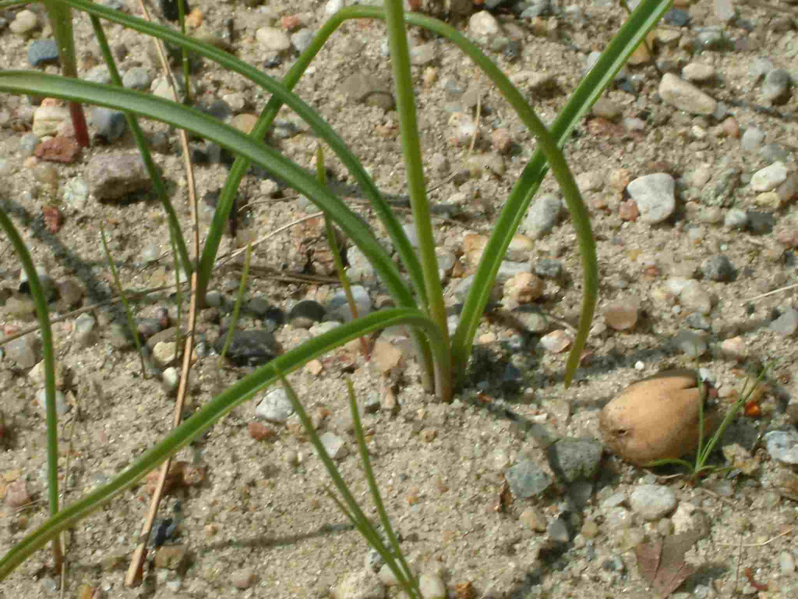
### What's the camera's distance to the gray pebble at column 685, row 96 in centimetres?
Roughly 32.8 centimeters from the viewpoint.

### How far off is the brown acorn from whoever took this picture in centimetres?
The brown acorn sits about 26.6 centimeters away.

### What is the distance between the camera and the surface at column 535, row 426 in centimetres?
Roughly 27.9 centimeters.

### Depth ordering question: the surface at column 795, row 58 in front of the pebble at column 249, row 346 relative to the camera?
no

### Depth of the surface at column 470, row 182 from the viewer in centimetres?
The surface at column 470, row 182 sits about 31.8 centimeters away.

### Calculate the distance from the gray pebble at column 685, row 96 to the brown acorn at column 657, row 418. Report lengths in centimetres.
~9.9 centimeters

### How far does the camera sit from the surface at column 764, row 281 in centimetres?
The depth is 29.7 centimeters.

